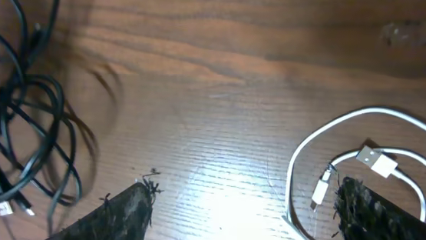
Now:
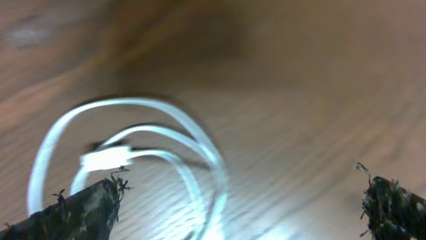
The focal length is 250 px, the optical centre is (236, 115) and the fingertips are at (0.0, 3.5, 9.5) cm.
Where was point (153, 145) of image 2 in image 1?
[414, 178]
